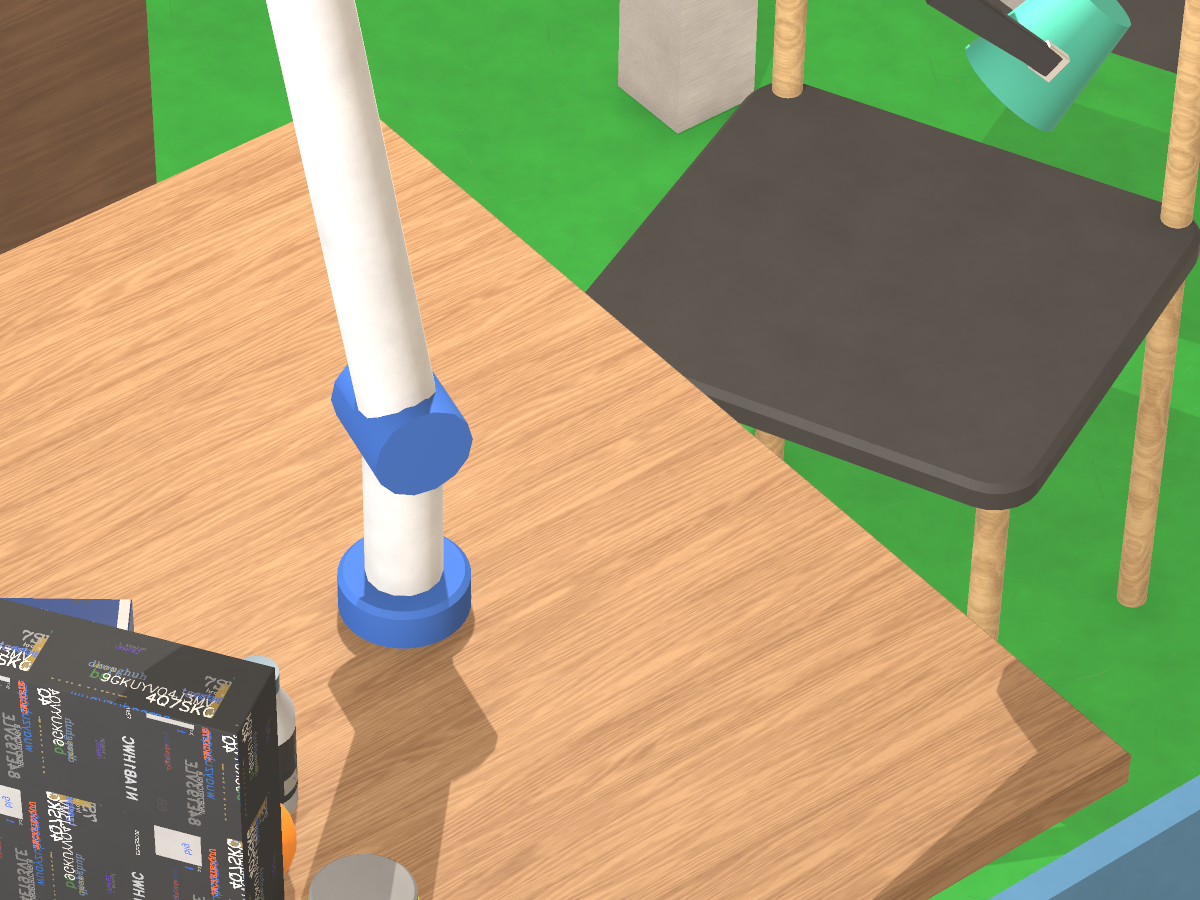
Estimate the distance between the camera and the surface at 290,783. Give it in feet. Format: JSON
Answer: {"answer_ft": 10.7}
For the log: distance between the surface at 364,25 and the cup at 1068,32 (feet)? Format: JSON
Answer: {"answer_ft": 6.9}
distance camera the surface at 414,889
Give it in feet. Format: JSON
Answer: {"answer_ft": 10.1}
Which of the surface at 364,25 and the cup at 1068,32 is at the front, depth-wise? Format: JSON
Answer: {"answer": "cup at 1068,32"}
